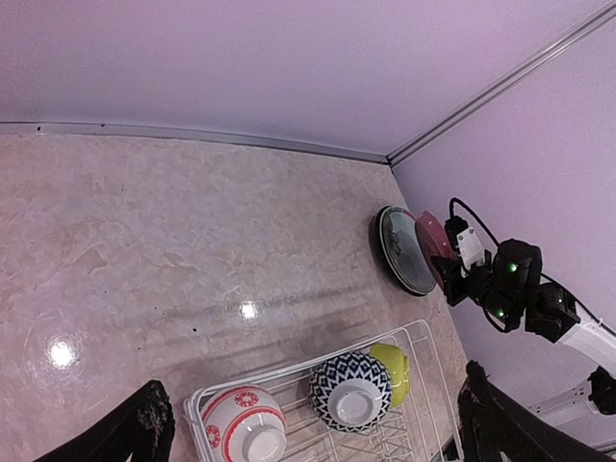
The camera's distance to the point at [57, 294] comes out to 0.307 m.
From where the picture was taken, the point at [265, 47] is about 0.446 m away.
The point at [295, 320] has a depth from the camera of 0.510 m.
